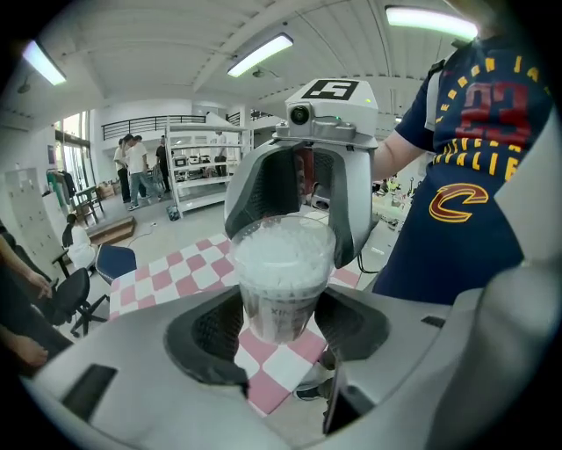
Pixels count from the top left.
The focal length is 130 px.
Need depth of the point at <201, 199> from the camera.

approximately 3.04 m

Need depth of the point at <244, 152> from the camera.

approximately 3.53 m

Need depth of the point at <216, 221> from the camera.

approximately 2.49 m

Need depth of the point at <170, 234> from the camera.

approximately 1.92 m

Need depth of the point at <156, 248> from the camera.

approximately 1.57 m

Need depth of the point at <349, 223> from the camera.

approximately 0.07 m

